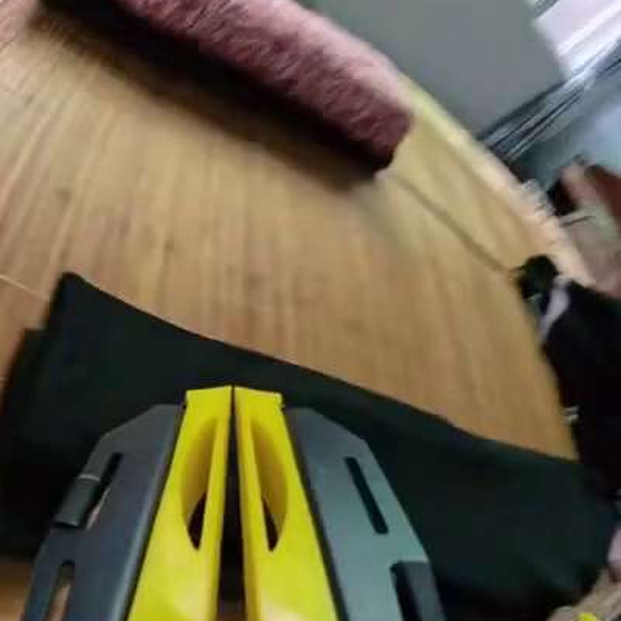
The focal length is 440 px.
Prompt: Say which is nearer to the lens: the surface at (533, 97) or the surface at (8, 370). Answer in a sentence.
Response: Between the surface at (533, 97) and the surface at (8, 370), the lens is nearest to the surface at (8, 370).

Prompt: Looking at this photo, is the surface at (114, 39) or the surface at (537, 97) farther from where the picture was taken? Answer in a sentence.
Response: Of the surface at (114, 39) and the surface at (537, 97), the one farther from the camera is the surface at (537, 97).

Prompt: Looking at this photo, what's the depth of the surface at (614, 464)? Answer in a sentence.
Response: In this image, the depth of the surface at (614, 464) is roughly 942 mm.

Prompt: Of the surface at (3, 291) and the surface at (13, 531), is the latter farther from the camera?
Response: No

